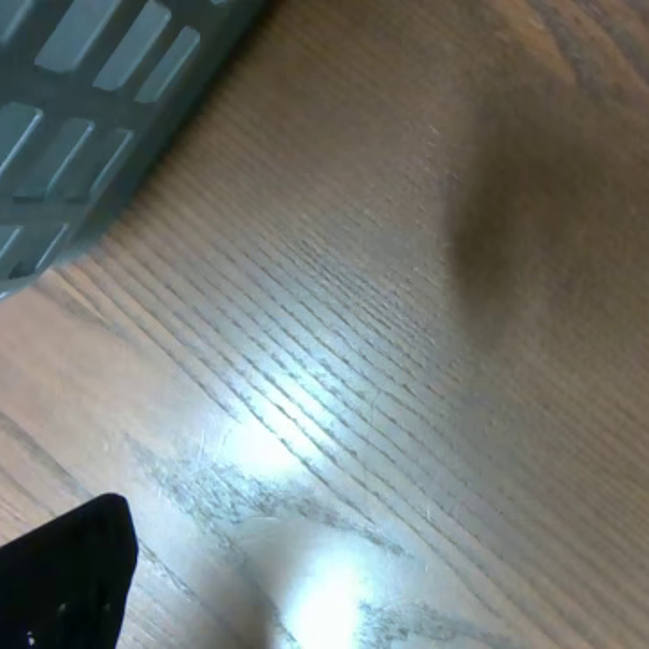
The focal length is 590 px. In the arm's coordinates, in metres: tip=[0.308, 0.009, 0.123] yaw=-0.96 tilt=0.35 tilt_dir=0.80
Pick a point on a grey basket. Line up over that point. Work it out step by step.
Grey basket: pixel (8, 101)
Where the gripper would land: (429, 374)
Gap right in the image ≈ -0.089 m
Gap up in the image ≈ 0.077 m
Image right, in the arm's axes = (cos(yaw), sin(yaw)) = (cos(-0.96), sin(-0.96)) = (0.574, -0.819)
Image up, in the arm's axes = (-sin(yaw), cos(yaw)) = (0.819, 0.574)
Move = gap right · image right + gap up · image up = -0.089 · (0.574, -0.819) + 0.077 · (0.819, 0.574) = (0.012, 0.117) m
Goal = tip + move = (0.308, 0.009) + (0.012, 0.117) = (0.320, 0.126) m
Distance to move = √(0.012² + 0.117²) = 0.118 m
Already lined up (within 0.02 m)? 0.118 ≥ 0.02, so no
